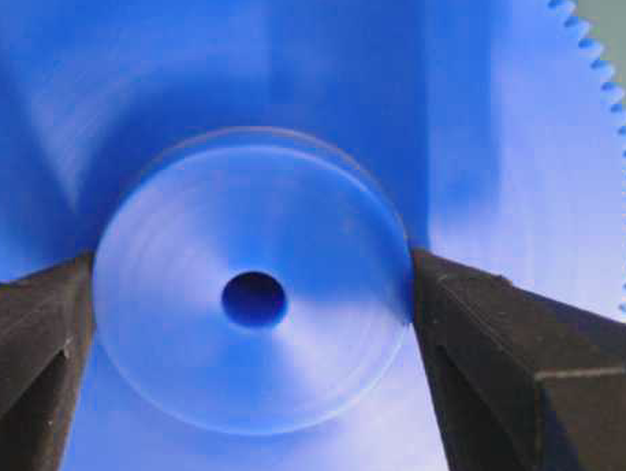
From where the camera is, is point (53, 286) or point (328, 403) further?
point (328, 403)

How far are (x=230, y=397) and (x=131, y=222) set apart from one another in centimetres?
3.9

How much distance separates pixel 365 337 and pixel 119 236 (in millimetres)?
49

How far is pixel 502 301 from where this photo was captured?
0.422ft

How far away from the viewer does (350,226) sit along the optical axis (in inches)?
6.22

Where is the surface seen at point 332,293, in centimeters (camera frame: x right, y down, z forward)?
(0.4, 1.1, 16.2)

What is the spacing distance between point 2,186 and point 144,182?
0.034 metres

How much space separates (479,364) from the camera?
0.408 feet

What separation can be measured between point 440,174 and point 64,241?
76 millimetres

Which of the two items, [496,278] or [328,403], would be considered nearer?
[496,278]

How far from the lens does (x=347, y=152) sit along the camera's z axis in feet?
0.557

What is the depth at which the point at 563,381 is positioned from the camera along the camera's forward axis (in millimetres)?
99

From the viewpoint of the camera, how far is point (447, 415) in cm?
14.3

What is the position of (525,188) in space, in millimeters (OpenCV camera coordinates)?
(43, -9, 176)

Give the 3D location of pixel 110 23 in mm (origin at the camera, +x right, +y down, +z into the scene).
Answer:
(-38, -39, 159)

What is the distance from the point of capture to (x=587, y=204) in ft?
0.591

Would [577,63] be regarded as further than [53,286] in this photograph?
Yes

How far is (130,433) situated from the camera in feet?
0.618

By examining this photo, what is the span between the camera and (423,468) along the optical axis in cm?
19.8
